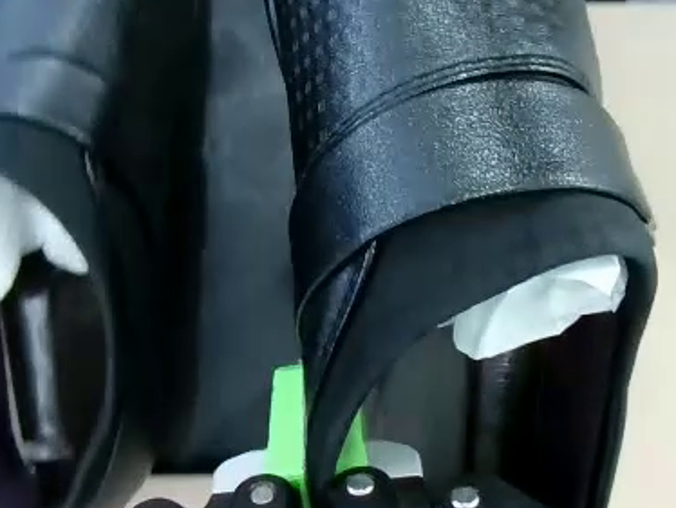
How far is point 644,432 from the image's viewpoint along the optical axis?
0.987ft

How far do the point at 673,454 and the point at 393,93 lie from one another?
28.3 centimetres

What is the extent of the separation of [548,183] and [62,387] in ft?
0.609

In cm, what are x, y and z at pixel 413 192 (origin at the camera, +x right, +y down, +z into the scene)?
(1.2, -1.0, 10.1)

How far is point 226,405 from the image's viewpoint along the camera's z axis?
0.828ft

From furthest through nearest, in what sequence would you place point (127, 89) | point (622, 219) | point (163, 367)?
point (163, 367)
point (127, 89)
point (622, 219)

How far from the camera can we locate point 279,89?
24.1 cm

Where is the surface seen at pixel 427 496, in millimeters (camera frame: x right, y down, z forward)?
(15, 40, 104)

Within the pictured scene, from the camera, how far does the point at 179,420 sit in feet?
0.832

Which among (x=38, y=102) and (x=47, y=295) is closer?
(x=38, y=102)

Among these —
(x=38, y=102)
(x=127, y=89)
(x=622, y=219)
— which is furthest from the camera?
(x=127, y=89)

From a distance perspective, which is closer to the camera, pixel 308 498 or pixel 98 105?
pixel 308 498

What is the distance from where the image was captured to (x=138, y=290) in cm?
17.6

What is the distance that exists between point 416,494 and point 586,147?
0.065 metres

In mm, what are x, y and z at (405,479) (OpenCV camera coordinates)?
(12, 39, 109)

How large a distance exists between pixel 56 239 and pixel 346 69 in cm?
13.1

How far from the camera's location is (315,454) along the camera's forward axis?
109 mm

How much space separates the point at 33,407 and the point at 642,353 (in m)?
0.280

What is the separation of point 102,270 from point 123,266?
0.035 feet

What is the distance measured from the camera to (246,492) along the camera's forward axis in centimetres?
10.3

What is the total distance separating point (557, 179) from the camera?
10.0cm

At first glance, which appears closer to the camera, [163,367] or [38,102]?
[38,102]

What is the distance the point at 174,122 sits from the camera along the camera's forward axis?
206 millimetres
